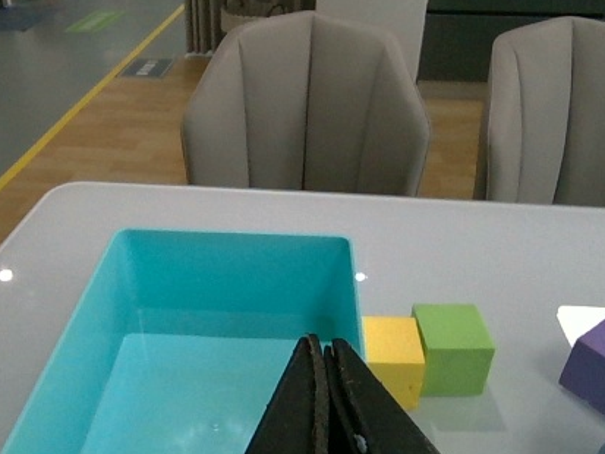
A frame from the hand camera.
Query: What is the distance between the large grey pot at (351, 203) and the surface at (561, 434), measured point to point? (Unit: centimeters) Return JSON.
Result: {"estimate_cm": null}
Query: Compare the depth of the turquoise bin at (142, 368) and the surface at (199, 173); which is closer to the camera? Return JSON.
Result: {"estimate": "turquoise bin at (142, 368)"}
